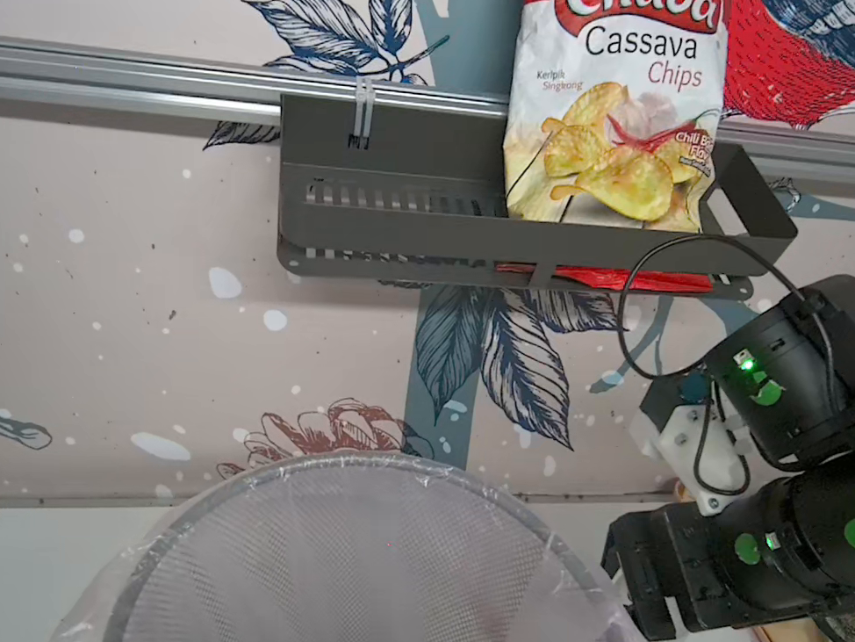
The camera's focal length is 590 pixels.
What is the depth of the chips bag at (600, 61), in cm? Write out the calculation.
Real size ~ 15.9 cm
Opposite edges: (516, 53), (724, 74)
Apparent size = sqrt((724 - 516)**2 + (74 - 53)**2) = 209 px
Depth = focal length * real size / apparent size = 590 * 15.9 / 209 = 44.9 cm
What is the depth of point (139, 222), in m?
0.548
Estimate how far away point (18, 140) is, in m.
0.496
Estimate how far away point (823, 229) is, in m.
0.644
